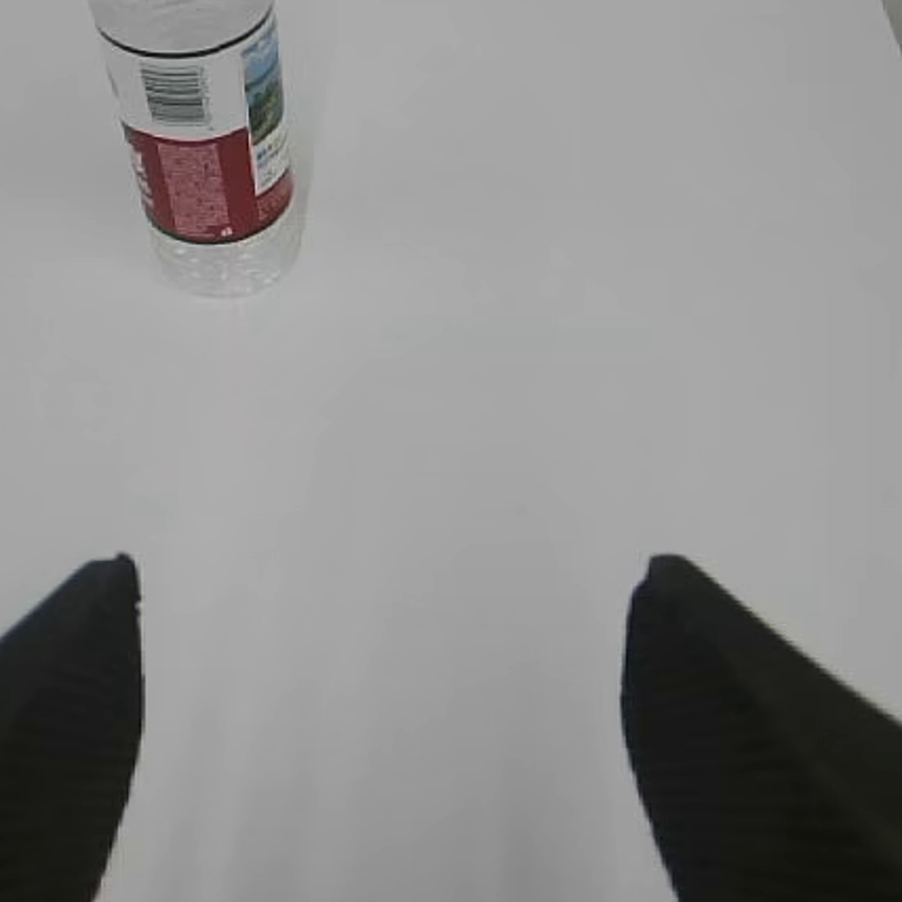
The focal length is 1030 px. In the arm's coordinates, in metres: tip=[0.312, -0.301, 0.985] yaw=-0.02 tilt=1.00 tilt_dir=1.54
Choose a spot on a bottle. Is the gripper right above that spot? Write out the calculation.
Bottle: pixel (197, 110)
Spot straight below the gripper: (353, 859)
Offset right in the picture ≈ -0.054 m
Offset up in the picture ≈ 0.231 m
Picture right, in the arm's axes = (cos(yaw), sin(yaw)) = (cos(-0.02), sin(-0.02)) = (1.000, -0.020)
Picture up, in the arm's axes = (-sin(yaw), cos(yaw)) = (0.020, 1.000)
Move = offset right · picture right + offset up · picture up = -0.054 · (1.000, -0.020) + 0.231 · (0.020, 1.000) = (-0.049, 0.232) m
New position = tip + move = (0.312, -0.301) + (-0.049, 0.232) = (0.263, -0.069) m
Length of the move = √((-0.049)² + 0.232²) = 0.237 m
Lined up (within 0.02 m)? 0.237 ≥ 0.02, so no
